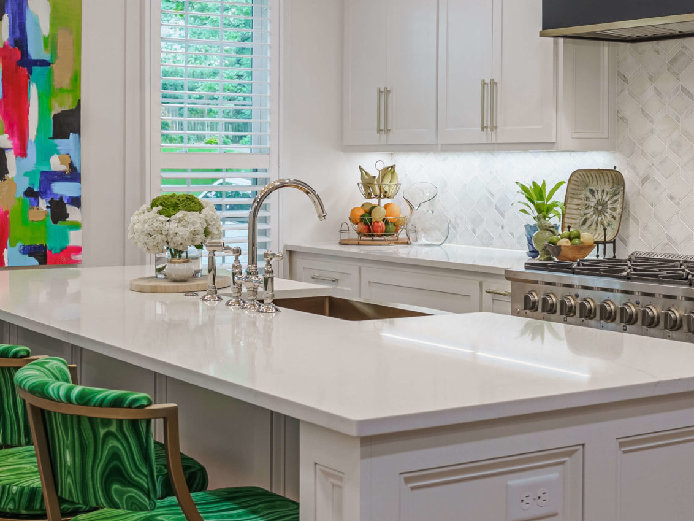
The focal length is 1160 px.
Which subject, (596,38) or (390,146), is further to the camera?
(390,146)

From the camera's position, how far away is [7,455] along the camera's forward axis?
2.91 m

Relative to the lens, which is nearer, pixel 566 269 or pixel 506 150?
pixel 566 269

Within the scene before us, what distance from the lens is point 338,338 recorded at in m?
2.67

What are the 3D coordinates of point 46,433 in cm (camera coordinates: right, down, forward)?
(-54, 31, 221)

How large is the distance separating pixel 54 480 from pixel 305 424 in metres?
0.56

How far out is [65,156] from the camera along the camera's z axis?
5679mm

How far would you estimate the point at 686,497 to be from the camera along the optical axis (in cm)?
213

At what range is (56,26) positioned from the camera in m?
5.63

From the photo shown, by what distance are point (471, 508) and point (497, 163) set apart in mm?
3941

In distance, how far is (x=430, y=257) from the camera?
5.16m

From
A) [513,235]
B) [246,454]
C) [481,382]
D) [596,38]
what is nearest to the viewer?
[481,382]

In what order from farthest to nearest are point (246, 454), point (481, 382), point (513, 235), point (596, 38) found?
point (513, 235) → point (596, 38) → point (246, 454) → point (481, 382)

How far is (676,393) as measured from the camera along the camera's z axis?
6.85 ft

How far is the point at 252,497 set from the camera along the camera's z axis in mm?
2414

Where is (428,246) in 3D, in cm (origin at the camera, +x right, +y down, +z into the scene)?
(41, -7, 587)

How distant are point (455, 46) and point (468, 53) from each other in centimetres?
11

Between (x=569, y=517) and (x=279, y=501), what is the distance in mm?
631

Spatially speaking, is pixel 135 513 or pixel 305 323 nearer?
pixel 135 513

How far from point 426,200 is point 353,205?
50 cm

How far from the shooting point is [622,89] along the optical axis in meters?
4.97

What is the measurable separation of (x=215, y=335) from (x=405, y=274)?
8.37 feet

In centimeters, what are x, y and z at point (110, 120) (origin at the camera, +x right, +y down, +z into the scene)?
(-114, -69, 582)
